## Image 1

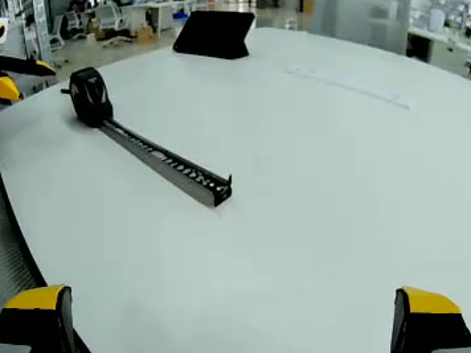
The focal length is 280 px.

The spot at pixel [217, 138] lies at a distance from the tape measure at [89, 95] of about 21.4 centimeters.
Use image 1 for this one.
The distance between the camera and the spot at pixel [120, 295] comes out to 19.2 centimeters.
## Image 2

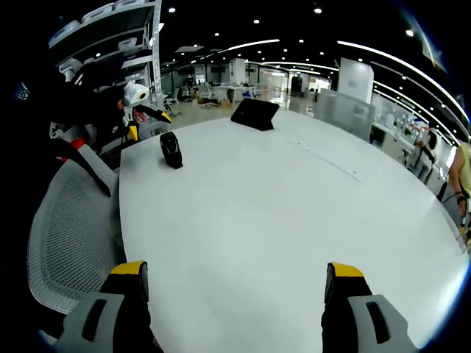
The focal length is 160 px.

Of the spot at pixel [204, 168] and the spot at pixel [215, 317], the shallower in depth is the spot at pixel [215, 317].
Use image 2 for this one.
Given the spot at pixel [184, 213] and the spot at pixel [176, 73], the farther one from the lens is the spot at pixel [176, 73].
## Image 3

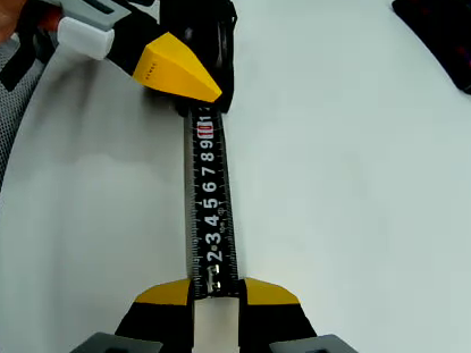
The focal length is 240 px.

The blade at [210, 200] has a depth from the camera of 12.3 centimeters.
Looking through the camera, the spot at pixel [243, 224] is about 14.8 centimeters away.
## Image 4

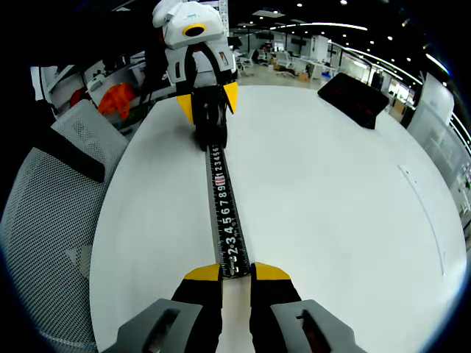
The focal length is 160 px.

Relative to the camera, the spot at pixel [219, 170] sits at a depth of 18.7 centimeters.
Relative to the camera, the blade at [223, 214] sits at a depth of 14.8 centimeters.
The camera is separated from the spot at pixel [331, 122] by 28.8 centimeters.
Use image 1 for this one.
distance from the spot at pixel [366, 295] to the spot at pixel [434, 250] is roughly 9.4 centimeters
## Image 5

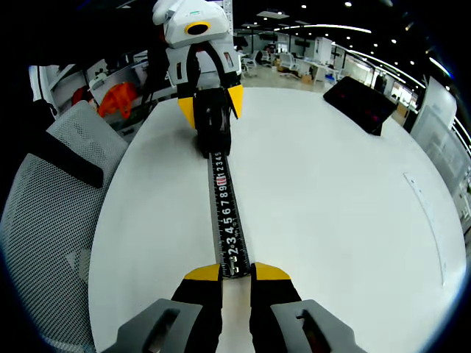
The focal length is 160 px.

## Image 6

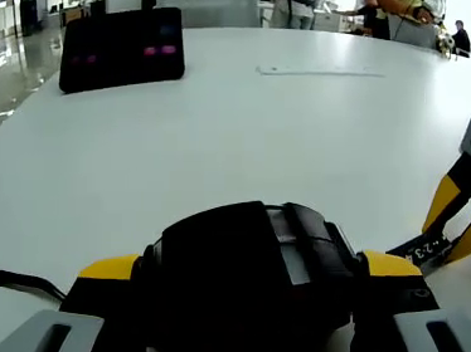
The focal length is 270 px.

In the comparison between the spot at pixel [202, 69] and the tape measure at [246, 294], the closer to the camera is the tape measure at [246, 294].
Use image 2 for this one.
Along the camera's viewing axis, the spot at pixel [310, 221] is 26.8 centimeters out.
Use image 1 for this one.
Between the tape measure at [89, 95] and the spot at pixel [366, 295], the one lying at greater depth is the tape measure at [89, 95].
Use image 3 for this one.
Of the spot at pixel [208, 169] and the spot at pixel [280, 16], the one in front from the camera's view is the spot at pixel [208, 169].
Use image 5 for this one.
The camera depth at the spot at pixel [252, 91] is 41.6 centimeters.
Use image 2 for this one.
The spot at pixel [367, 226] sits 24.5 centimeters from the camera.
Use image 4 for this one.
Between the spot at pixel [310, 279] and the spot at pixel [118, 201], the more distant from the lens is the spot at pixel [118, 201].
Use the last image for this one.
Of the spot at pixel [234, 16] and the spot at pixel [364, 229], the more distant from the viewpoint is the spot at pixel [234, 16].
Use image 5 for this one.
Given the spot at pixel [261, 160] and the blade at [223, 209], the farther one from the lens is the spot at pixel [261, 160].
